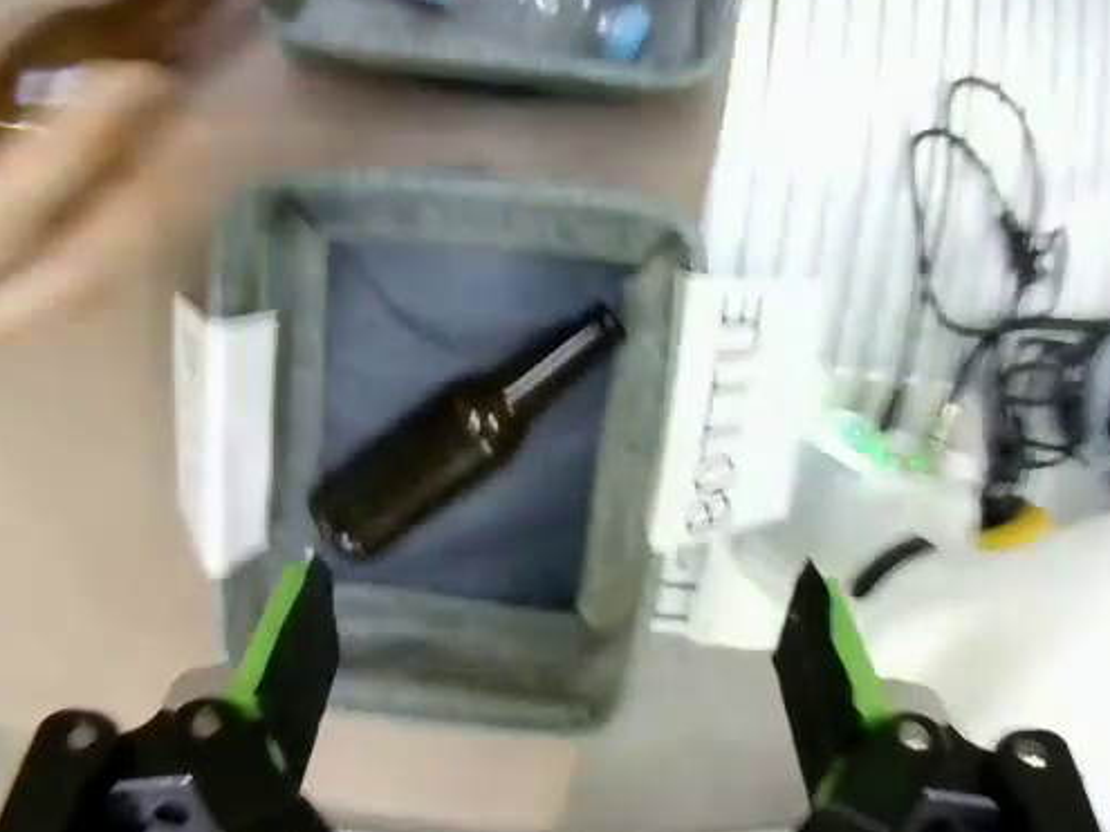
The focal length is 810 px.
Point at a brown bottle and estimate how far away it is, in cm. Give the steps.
Position in the image: (465, 431)
Endpoints: (320, 534), (619, 323)
Size in the image = sqrt((619 - 320)^2 + (534 - 323)^2) = 366 px
Real size ≈ 19.7 cm
Distance from the camera = focal length * real size / size in the image = 810 * 19.7 / 366 = 43.6 cm
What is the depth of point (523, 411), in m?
0.425
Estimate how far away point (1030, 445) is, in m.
0.609
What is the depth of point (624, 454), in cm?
44.5
